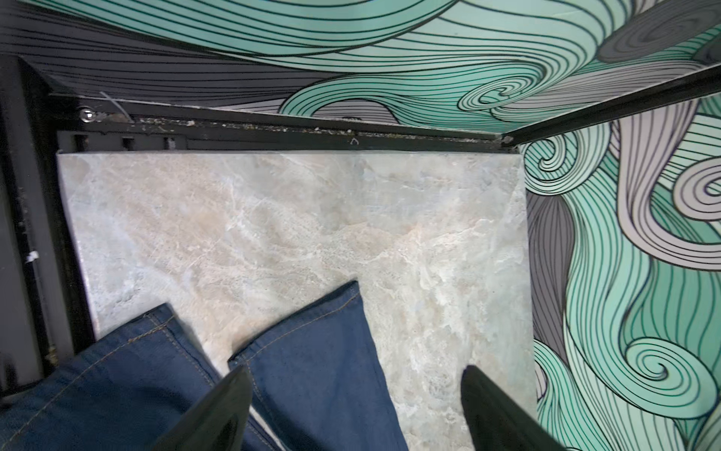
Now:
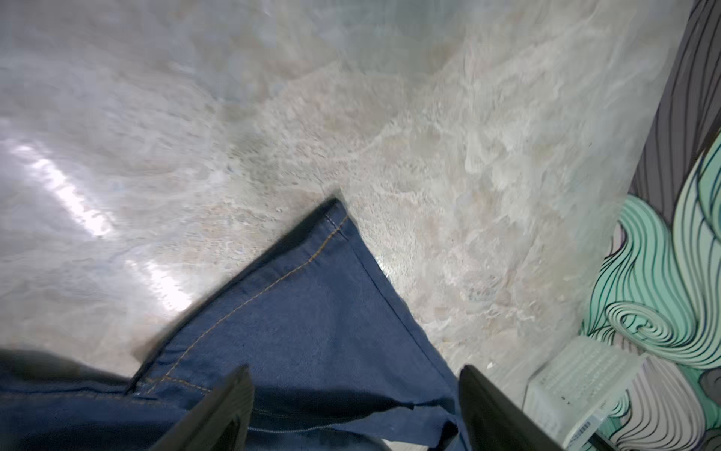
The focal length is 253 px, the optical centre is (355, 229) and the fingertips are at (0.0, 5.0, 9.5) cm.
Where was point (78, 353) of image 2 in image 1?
[212, 330]
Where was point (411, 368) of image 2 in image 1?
[382, 447]
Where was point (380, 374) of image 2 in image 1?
[359, 444]
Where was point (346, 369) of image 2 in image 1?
[337, 424]
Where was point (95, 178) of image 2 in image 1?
[268, 243]
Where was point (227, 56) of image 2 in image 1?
[329, 212]
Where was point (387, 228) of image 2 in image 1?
[377, 308]
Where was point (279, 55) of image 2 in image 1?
[345, 216]
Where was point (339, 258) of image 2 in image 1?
[353, 313]
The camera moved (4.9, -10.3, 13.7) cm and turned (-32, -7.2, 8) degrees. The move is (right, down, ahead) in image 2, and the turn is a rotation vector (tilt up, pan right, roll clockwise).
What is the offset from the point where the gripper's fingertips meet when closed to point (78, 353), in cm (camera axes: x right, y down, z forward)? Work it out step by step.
In image 1: (212, 330)
Lens distortion: small
Corrected for the turn = (212, 330) rotated by (32, 7.2, -8) degrees = (264, 197)
Parallax in x = 264 - 78 = 186 px
Pixels from centre = 264 - 355 = -91 px
Depth = (focal length · move right - pixels from centre · move ahead) / parallax = (253 · 4.9 - (-91) · 13.7) / 186 = (1239.7 - (-1246.7)) / 186 = 2486.4 / 186 = 13.4 cm
Right of the camera ≈ -14.8 cm
Down from the camera ≈ 6.1 cm
From the fingertips = (right, down, depth) - fingertips = (-14.8, 6.1, 13.4) - (0.0, 5.0, 9.5) = (-14.8, 1.1, 3.9) cm
Between the fingers? no
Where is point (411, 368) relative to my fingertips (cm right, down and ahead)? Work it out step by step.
In image 1: (382, 447)
Lens distortion: small
Corrected for the turn = (382, 447) rotated by (32, 7.2, -8) degrees = (420, 264)
Parallax in y = 264 - 368 = -104 px
Pixels from centre = 264 - 229 = 35 px
Depth = (focal length · move down - pixels from centre · move ahead) / parallax = (253 · (-10.3) - 35 · 13.7) / (-104) = (-2605.9 - 479.5) / (-104) = -3085.4 / (-104) = 29.7 cm
Right of the camera ≈ 6.5 cm
Down from the camera ≈ 15.2 cm
From the fingertips = (right, down, depth) - fingertips = (6.5, 15.2, 29.7) - (0.0, 5.0, 9.5) = (6.5, 10.2, 20.2) cm
Between the fingers? no
